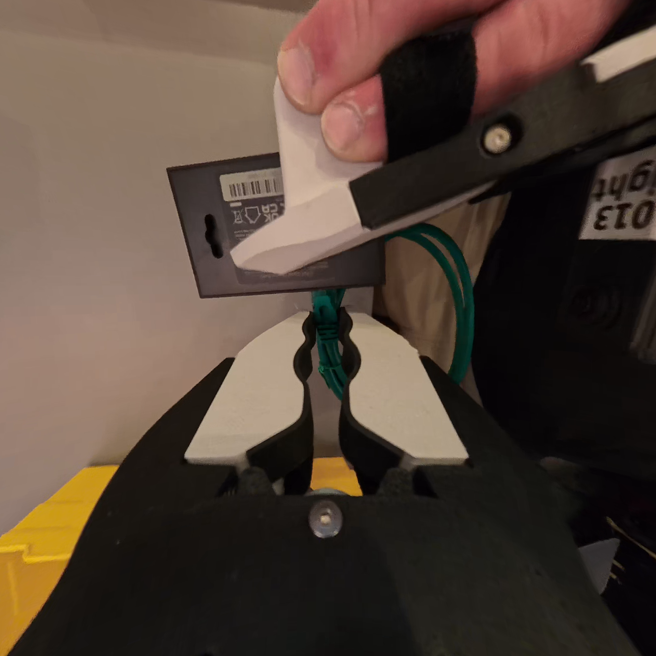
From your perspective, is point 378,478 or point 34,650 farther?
point 378,478

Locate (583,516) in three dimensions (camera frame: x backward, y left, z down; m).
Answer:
(-1.139, -1.049, 0.775)

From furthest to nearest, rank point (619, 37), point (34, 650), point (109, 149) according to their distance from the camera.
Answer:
point (109, 149)
point (619, 37)
point (34, 650)

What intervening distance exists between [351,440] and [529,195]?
12.36 inches

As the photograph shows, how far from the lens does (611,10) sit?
6.0cm

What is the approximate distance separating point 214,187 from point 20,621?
36.4 centimetres

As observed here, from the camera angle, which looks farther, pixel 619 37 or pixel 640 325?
pixel 640 325

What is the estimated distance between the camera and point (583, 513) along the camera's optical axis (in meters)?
1.140

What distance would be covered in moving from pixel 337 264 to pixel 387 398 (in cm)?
5.8

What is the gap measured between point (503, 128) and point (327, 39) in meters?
0.048

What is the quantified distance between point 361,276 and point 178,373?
23.3 cm

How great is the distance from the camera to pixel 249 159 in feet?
0.340

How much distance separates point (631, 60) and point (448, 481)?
0.329 feet

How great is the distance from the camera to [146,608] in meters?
0.040

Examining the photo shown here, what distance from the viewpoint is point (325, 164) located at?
85 millimetres

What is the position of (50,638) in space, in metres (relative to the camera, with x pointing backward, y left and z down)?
(-0.040, 0.040, 0.045)

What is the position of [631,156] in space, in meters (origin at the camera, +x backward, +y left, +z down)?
(-0.100, -0.110, -0.062)

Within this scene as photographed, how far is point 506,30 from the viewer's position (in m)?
0.062

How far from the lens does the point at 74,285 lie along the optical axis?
9.22 inches

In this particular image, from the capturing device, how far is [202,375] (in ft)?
0.898

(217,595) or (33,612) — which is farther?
(33,612)

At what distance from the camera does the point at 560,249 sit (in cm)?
23.4

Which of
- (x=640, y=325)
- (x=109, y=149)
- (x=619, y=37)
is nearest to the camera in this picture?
(x=619, y=37)
